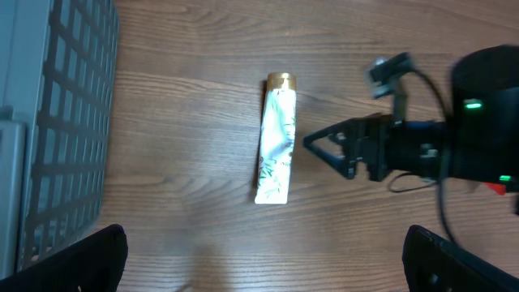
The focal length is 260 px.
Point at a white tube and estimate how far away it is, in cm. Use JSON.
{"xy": [278, 122], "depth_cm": 41.9}
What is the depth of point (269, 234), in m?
0.445
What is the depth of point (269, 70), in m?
0.463
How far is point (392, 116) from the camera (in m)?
0.286
